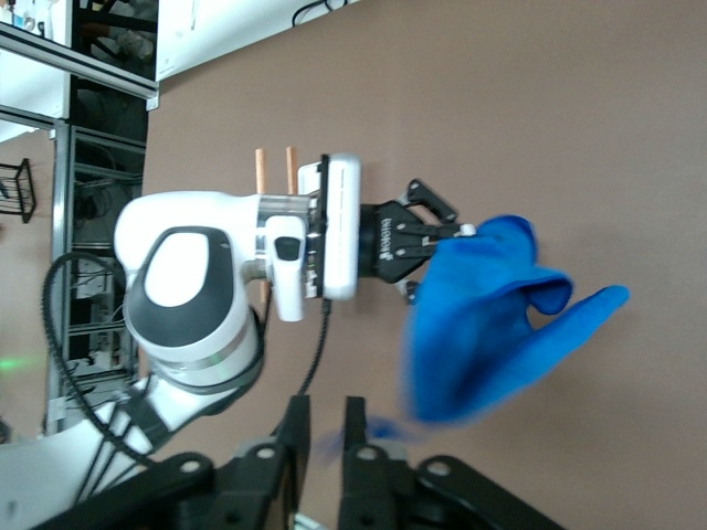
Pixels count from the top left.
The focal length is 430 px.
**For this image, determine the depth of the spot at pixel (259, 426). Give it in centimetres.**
87.0 centimetres

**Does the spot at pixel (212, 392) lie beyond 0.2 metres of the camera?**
yes

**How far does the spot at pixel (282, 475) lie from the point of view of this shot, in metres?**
0.113 metres

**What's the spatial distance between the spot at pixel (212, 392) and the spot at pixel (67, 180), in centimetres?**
171.6 centimetres

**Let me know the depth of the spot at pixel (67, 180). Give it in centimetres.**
169.6 centimetres

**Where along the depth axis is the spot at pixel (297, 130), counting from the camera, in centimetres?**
82.6 centimetres

